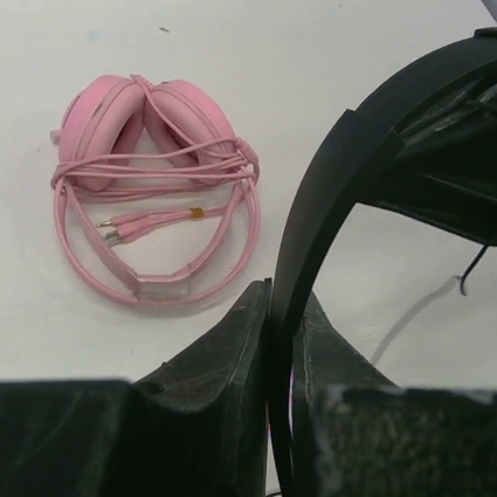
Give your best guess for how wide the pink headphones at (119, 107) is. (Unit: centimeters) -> 17.8 cm
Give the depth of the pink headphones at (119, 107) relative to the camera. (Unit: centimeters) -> 42.7 cm
